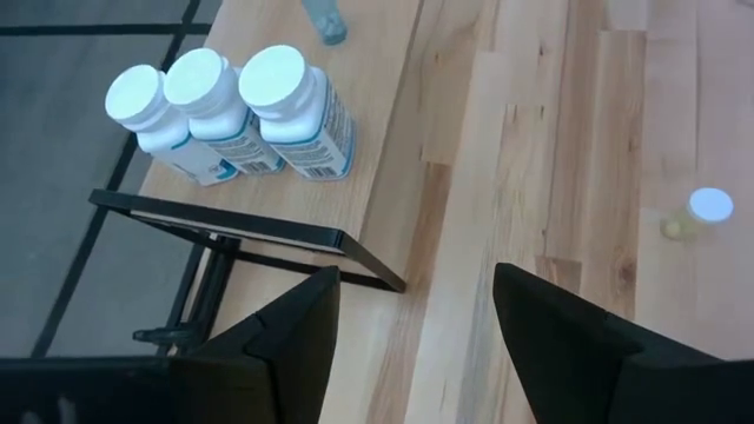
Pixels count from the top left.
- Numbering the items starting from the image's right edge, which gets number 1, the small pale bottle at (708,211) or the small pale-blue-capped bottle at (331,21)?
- the small pale bottle
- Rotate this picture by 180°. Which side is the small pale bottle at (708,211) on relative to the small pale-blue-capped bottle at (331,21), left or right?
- left
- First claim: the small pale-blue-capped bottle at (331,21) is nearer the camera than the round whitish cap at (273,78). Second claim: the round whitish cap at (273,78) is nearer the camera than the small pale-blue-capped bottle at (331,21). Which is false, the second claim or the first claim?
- the first claim
